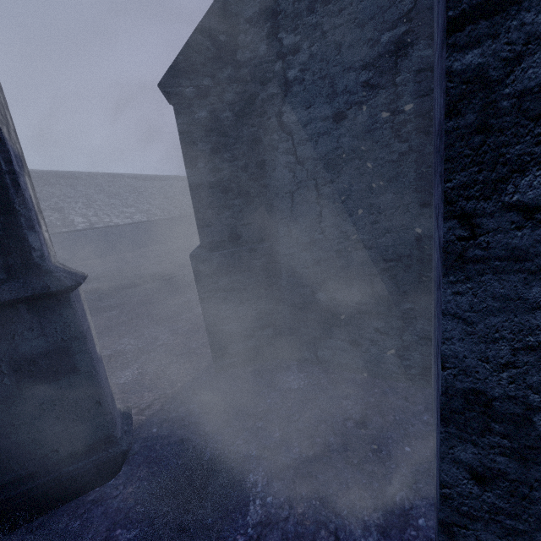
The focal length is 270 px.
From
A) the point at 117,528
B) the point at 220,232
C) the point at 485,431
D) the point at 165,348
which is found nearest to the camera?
the point at 485,431

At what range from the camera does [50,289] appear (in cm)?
269

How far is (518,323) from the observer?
4.11 feet

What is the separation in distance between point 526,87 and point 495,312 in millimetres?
939

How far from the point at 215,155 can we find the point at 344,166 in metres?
1.99

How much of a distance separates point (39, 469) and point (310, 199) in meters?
4.67

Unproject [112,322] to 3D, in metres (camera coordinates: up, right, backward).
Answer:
(-1.61, -4.87, -8.36)

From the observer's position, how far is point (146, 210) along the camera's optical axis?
104ft

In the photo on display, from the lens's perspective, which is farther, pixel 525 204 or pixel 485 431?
pixel 485 431

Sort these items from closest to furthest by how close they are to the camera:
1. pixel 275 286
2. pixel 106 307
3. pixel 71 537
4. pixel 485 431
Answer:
pixel 485 431 < pixel 71 537 < pixel 275 286 < pixel 106 307

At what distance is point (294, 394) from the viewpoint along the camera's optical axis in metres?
4.24

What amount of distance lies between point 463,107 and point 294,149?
10.4ft

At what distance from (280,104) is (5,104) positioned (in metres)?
3.19

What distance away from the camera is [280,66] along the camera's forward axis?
3852 mm

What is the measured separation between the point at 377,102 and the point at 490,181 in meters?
2.85

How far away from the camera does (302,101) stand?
384 cm

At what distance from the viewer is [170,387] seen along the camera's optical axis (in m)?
4.80

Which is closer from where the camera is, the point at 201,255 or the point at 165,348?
the point at 201,255

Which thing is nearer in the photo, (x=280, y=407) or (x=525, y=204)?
(x=525, y=204)

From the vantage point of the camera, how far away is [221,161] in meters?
4.30

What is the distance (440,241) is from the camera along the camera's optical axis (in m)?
1.51

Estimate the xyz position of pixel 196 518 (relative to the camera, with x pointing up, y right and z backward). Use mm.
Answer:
(-2214, -660, -2414)

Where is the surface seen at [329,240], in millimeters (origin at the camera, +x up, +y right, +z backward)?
(463, 906, -4172)
